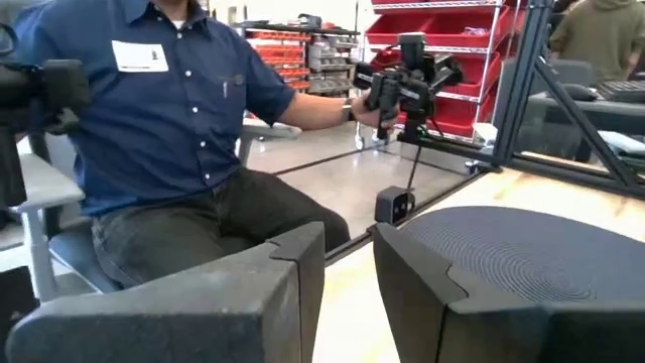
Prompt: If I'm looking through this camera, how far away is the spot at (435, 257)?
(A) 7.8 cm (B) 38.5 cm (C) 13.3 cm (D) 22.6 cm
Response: (A)

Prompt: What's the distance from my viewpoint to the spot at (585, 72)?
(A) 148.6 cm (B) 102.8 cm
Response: (A)

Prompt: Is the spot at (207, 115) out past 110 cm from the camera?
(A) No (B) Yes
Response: (A)

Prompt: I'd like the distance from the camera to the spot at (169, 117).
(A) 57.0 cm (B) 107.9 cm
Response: (A)

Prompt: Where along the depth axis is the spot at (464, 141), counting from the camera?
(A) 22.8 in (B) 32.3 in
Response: (B)

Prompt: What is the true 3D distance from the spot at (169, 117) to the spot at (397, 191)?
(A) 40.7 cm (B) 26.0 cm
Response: (A)

